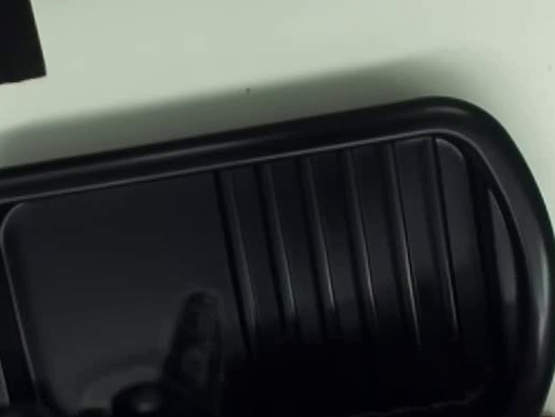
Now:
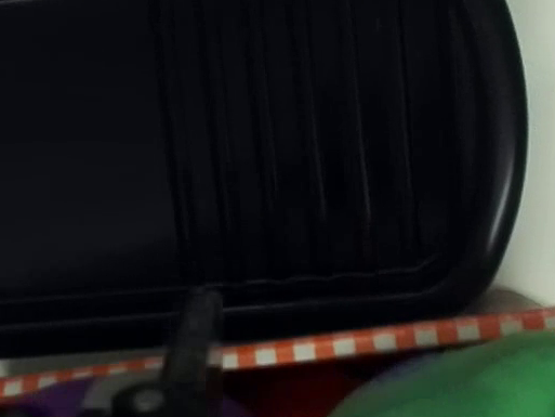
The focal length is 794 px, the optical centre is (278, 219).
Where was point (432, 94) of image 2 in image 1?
[469, 253]
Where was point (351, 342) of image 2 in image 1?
out of view
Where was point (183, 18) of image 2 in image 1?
[244, 198]
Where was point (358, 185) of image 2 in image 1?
[409, 334]
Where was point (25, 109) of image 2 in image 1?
[104, 283]
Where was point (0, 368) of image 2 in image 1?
out of view
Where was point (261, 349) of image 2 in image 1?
out of view
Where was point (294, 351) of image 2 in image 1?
out of view
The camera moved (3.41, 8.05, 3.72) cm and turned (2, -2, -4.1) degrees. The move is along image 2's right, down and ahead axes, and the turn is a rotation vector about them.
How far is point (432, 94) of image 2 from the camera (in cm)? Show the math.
Same point in image 1: (469, 253)
Lens distortion: small
Corrected for the turn = (469, 253) rotated by (-2, 2, 4.1) degrees = (495, 296)
Shift in y = 296 - 94 = 202 px
Pixels from centre = 296 - 219 = 77 px
Depth = (focal length * move down - pixels from centre * move ahead) / shift = (794 * 8.05 - 77 * 3.72) / 202 = (6391.7 - 286.44) / 202 = 6105.26 / 202 = 30.2 cm
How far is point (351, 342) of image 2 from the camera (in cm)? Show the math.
Same point in image 1: out of view, so can't triangulate
Depth by eye ≈ 21.4 cm
